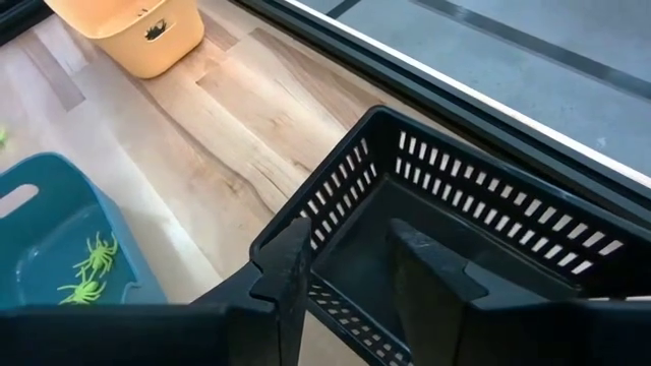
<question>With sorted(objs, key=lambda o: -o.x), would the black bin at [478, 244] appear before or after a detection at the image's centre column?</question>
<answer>Before</answer>
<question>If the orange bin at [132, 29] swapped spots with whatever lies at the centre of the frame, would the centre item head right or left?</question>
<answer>Left</answer>
